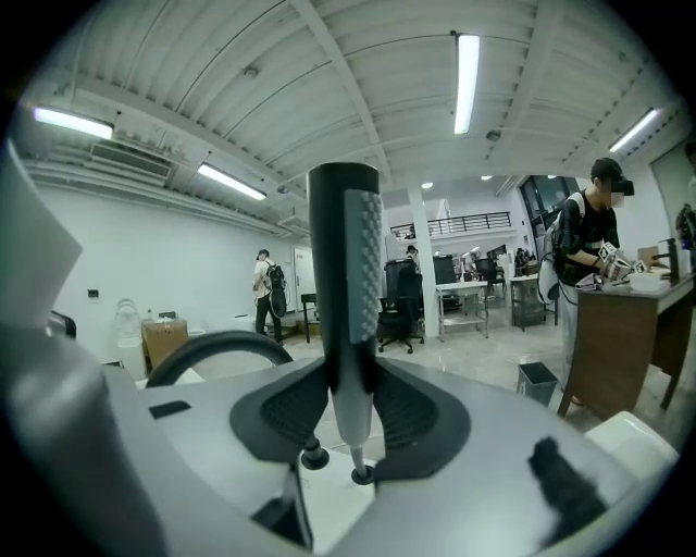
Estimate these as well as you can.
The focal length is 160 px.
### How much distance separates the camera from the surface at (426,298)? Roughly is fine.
97 in.

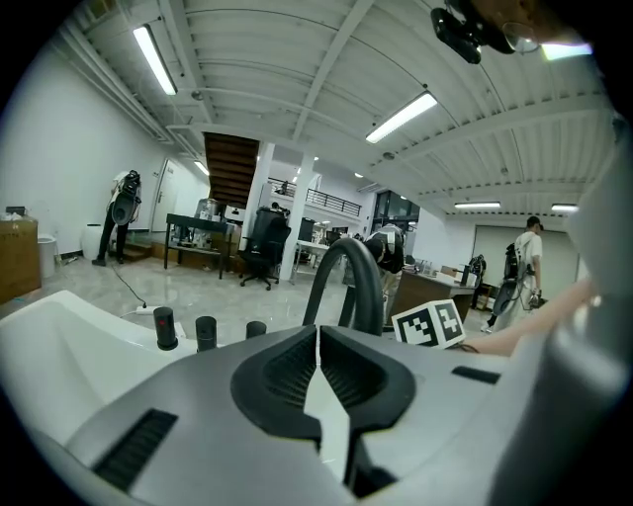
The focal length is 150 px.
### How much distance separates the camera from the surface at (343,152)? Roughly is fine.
117 in.

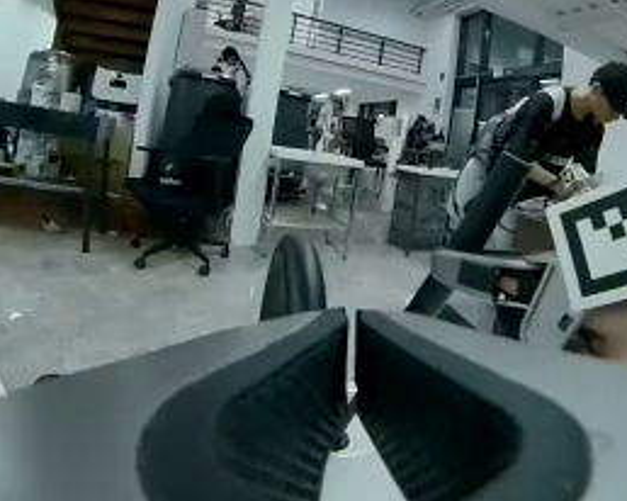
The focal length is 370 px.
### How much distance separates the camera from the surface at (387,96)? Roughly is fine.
202 in.

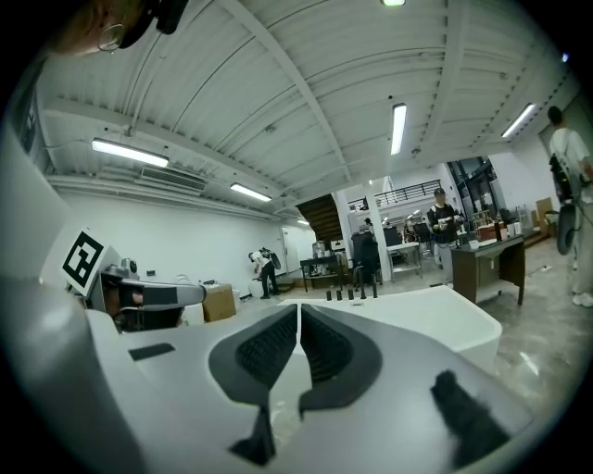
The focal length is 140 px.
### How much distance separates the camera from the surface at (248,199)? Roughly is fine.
163 in.

